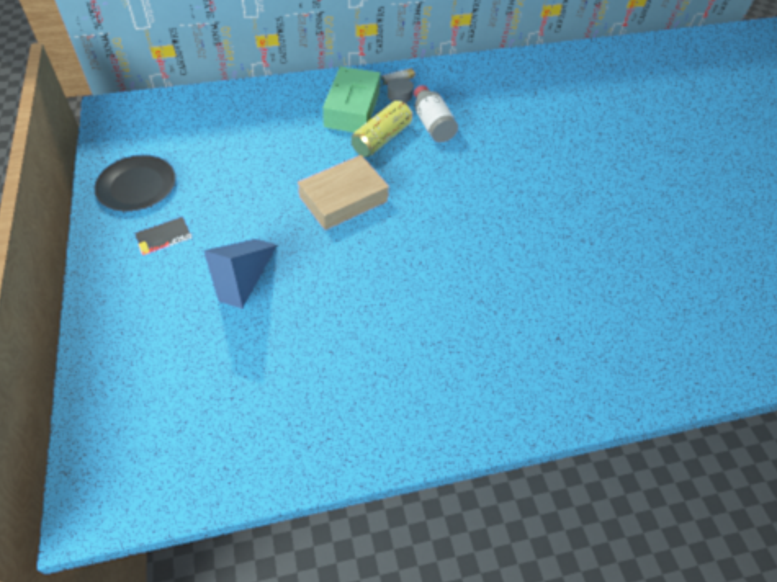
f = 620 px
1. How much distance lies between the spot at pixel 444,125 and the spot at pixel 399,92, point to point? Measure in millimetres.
148
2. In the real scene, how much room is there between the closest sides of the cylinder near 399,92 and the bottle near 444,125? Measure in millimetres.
11
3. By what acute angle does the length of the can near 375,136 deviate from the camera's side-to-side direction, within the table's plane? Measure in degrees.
52
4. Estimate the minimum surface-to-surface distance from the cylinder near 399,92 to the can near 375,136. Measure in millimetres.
47
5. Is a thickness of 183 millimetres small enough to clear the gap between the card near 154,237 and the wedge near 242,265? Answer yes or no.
no
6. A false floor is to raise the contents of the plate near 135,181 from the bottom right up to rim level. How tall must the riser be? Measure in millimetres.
9
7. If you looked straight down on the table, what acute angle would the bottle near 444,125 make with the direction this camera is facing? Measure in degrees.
24
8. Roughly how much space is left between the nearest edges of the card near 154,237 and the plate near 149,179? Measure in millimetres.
37
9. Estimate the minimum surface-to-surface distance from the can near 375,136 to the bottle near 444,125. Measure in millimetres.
17
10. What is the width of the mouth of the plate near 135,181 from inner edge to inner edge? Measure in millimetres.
135
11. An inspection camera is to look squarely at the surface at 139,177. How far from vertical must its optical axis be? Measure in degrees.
0
